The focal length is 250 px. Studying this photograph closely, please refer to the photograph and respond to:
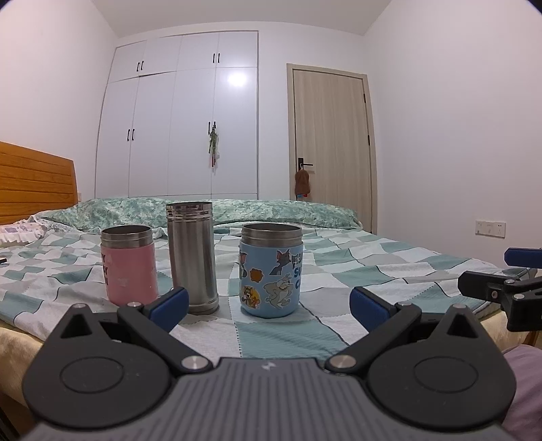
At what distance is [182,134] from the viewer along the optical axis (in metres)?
2.222

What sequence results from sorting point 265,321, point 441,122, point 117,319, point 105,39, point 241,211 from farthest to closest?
point 105,39 > point 441,122 > point 241,211 > point 265,321 > point 117,319

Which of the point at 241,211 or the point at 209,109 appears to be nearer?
the point at 241,211

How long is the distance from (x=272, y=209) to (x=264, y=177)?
1205mm

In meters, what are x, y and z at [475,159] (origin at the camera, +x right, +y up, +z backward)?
(1.307, 0.432, -1.187)

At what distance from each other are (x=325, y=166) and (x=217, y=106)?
1.205m

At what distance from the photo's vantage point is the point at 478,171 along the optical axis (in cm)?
117.6

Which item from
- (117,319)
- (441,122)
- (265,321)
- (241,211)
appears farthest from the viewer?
(441,122)

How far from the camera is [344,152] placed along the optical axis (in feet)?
7.892

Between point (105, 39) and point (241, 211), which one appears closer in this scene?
point (241, 211)

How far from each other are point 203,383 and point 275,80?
2.699 meters

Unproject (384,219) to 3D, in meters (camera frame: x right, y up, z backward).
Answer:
(1.155, 0.070, -2.408)

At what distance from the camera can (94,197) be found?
2155 millimetres

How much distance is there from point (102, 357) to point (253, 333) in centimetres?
21.5

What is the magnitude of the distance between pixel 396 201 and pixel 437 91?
3.659ft

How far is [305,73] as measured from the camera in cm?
230.1

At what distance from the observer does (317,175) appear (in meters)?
2.393

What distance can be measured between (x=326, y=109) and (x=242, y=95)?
861mm

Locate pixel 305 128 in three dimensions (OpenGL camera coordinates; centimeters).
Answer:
(33.8, 96.1, -234.6)

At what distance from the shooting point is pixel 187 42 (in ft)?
6.994

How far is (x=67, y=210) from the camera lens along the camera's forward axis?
44.06 inches

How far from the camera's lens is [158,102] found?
216.4 centimetres

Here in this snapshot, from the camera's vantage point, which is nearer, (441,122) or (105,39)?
(441,122)
